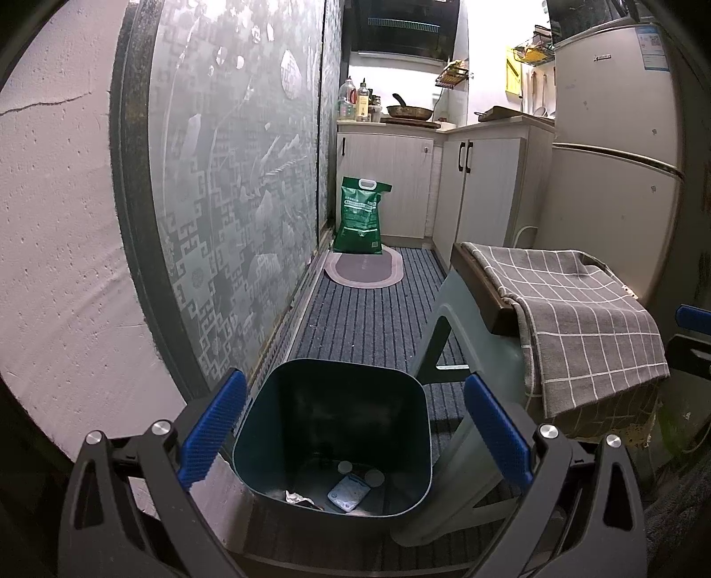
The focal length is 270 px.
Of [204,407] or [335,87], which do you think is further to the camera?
[335,87]

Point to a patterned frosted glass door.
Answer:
(239, 187)

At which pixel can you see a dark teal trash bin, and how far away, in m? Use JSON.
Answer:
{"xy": [334, 400], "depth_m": 0.422}

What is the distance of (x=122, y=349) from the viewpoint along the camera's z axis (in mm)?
152

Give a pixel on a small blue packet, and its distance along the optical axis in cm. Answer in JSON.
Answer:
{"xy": [349, 492], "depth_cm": 42.4}

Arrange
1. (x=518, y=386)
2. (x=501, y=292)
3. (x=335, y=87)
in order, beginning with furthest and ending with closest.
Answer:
(x=335, y=87)
(x=501, y=292)
(x=518, y=386)

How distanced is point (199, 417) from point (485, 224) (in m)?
0.921

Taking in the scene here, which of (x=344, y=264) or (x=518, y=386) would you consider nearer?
(x=518, y=386)

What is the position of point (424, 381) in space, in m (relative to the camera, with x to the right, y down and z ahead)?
(0.158, 0.191, 0.570)

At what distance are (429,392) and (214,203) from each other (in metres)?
0.665

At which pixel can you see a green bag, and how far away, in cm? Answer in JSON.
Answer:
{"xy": [360, 216], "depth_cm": 142.9}

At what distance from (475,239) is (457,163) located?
444 millimetres

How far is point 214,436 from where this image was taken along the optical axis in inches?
3.02

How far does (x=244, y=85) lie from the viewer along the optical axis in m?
0.336

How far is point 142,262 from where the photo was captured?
20.6 centimetres

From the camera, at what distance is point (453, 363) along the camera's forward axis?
787 mm

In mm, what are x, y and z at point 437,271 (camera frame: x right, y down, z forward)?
(438, -120, 1358)

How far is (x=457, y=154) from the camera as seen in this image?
3.532ft

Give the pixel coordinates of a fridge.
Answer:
(617,146)

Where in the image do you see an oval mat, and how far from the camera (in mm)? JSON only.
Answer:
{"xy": [365, 268], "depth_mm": 1335}

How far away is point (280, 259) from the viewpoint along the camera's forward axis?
68.5 cm

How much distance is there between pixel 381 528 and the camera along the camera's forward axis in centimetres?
22.8

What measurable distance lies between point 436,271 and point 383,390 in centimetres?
106.6
